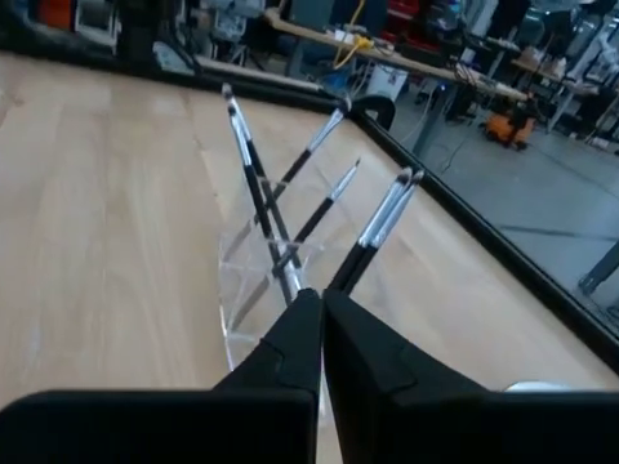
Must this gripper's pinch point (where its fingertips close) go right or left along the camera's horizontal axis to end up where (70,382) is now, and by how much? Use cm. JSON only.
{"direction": "left", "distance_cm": 12.1}

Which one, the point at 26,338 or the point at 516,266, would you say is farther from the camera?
the point at 516,266

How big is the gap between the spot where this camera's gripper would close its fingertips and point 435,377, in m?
0.049

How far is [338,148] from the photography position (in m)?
0.602

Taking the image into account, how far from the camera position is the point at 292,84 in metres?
0.742

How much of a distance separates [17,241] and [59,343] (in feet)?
0.296

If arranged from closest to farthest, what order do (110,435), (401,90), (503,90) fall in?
(110,435), (503,90), (401,90)

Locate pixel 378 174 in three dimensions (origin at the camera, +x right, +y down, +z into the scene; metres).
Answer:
(0.090, -0.076, 0.566)

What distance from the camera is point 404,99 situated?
477.4 cm

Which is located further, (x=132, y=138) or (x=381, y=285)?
(x=132, y=138)

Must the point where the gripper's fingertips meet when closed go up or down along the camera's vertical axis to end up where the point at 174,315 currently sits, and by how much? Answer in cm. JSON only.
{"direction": "down", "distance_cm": 3.3}

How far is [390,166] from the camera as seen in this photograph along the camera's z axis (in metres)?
0.610

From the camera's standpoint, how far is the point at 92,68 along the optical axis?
1.793 feet

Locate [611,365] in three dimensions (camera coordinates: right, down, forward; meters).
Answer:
(0.254, 0.113, 0.372)

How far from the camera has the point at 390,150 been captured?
2.139ft

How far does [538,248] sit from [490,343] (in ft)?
8.963

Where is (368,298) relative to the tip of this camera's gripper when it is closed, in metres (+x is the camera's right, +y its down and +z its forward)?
(0.044, 0.034, 0.227)

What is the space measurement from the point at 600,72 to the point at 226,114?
5.566 metres

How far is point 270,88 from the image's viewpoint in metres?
0.683

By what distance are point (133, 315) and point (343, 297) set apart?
18.8cm

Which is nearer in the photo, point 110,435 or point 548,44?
point 110,435

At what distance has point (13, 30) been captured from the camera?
1.622ft

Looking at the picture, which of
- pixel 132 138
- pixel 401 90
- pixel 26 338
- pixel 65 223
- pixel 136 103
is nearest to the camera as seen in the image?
pixel 26 338

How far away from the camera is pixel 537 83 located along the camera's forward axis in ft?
16.387

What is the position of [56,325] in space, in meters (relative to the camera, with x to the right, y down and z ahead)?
(-0.140, 0.052, 0.220)

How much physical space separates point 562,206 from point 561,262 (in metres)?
1.098

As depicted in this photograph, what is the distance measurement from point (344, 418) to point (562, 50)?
19.273 feet
